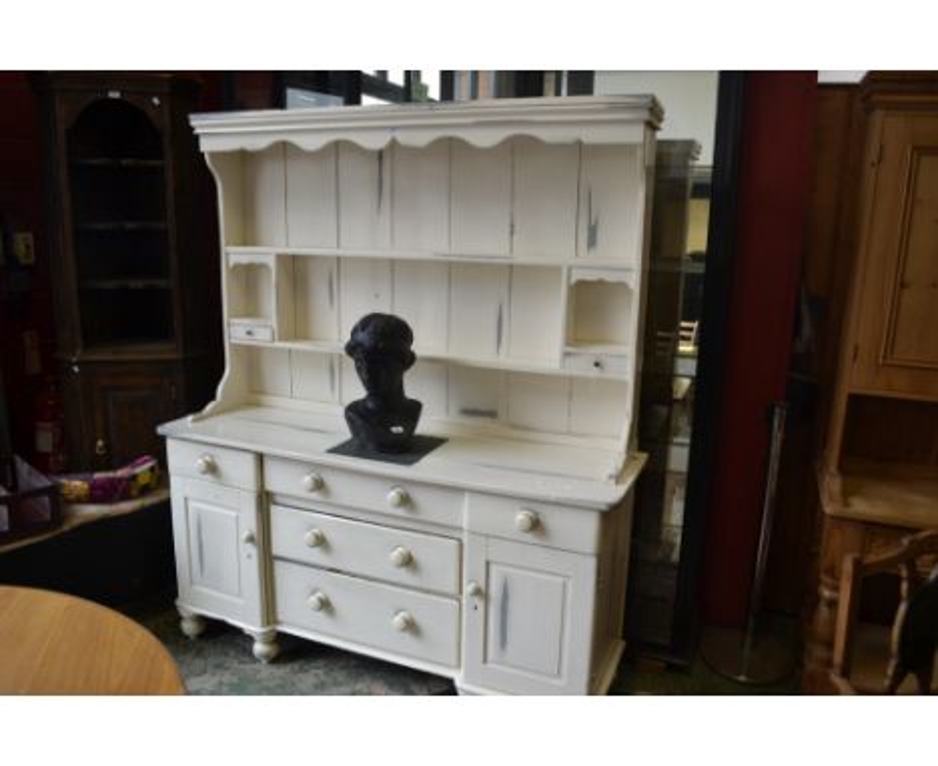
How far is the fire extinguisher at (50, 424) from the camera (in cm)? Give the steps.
Opposite edges: (45, 376), (51, 473)
Physical size ≈ 36.6 cm
Size in pixels = √((51 − 45)² + (473 − 376)²) = 97 px
Focal length ≈ 760 px
Distance = focal length × physical size ÷ size in pixels = 760 × 36.6 ÷ 97 = 286.8 cm
